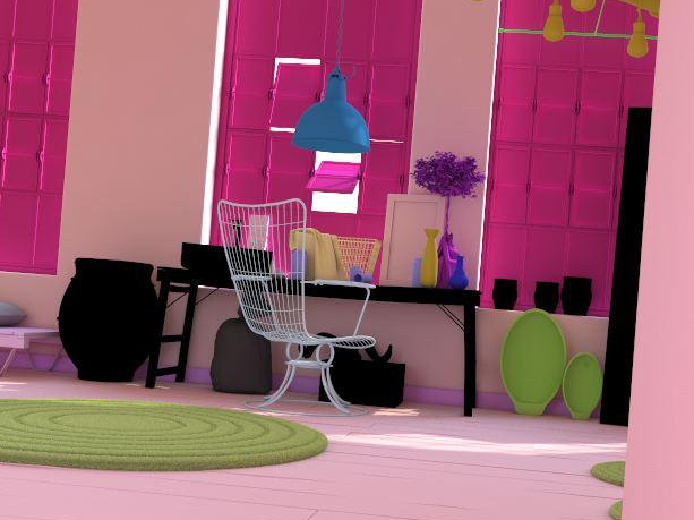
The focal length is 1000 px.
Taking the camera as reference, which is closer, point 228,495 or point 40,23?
point 228,495

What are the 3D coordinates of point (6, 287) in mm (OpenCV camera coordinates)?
(-2556, 209, 7718)

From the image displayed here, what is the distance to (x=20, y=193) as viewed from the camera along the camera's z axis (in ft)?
26.2

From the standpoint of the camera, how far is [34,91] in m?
8.00

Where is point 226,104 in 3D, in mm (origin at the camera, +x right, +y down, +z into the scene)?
(-902, -1169, 7712)

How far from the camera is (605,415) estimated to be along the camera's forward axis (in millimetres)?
6538

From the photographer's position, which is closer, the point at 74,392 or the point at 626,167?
the point at 74,392

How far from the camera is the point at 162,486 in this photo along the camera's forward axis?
3.43 meters

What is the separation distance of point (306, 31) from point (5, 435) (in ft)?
14.8

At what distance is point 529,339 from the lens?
6983 millimetres

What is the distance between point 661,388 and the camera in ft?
6.66

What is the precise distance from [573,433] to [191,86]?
3.79 m

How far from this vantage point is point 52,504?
9.95 ft

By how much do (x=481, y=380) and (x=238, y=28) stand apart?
3222mm

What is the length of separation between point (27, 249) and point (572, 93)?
14.1 ft

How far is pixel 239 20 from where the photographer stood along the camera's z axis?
775cm

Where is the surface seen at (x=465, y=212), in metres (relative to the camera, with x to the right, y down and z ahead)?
(0.85, -0.34, 7.16)

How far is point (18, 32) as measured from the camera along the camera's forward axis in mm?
8051

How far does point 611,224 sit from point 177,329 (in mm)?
3270

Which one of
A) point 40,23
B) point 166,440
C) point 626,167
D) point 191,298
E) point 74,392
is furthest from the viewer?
point 40,23

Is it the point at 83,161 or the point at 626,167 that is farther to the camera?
the point at 83,161

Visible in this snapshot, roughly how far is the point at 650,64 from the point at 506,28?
3.53 feet

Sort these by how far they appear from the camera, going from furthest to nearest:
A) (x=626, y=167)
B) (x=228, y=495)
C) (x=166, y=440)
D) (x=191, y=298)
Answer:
(x=191, y=298) → (x=626, y=167) → (x=166, y=440) → (x=228, y=495)
